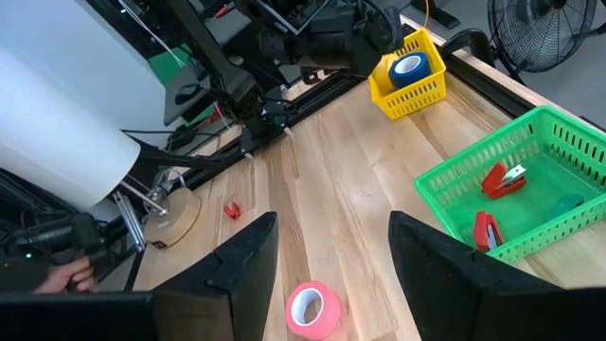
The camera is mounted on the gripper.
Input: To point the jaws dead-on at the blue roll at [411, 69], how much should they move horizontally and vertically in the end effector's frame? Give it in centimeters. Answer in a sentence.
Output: To center the blue roll at [411, 69] on the tool axis, the gripper moves 14.8 centimeters to the right and 3.7 centimeters up.
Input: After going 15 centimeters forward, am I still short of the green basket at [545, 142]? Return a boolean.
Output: True
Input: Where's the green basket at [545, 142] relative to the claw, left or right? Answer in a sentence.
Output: Measured against the claw, the green basket at [545, 142] lies right.
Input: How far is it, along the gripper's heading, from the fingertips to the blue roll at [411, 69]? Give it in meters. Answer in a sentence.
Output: Along where the gripper points, the separation between its tips and the blue roll at [411, 69] is 0.403 meters.
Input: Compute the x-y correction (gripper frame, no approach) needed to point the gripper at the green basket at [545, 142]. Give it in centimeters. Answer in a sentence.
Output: Aligning the claw with the green basket at [545, 142] in the tool frame takes 24.0 centimeters to the right and 2.9 centimeters down.
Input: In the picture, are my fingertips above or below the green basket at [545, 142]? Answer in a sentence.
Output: In the picture, the fingertips are below the green basket at [545, 142].
